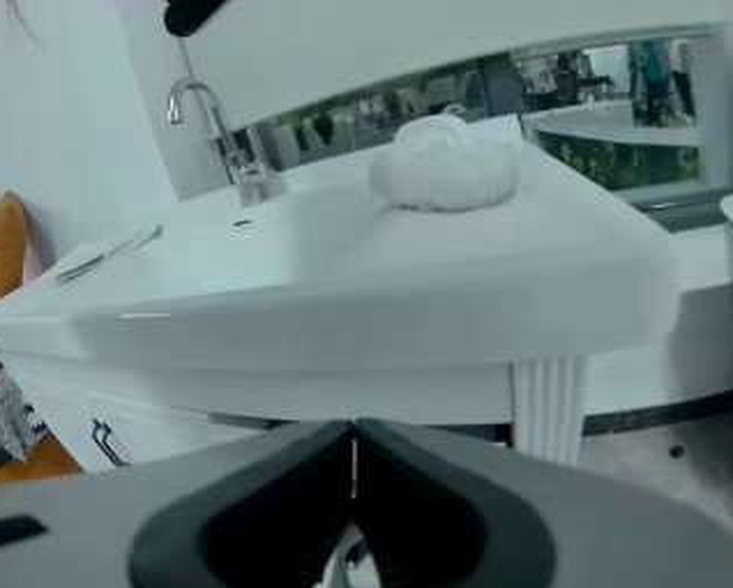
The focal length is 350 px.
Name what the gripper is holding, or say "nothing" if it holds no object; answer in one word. nothing
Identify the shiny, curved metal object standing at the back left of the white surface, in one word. faucet
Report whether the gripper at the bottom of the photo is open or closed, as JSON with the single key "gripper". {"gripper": "closed"}
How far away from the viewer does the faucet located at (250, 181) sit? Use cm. 62.4 cm.
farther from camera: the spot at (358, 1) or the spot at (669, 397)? The spot at (669, 397).
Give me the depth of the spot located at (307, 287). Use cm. 17.8 cm.
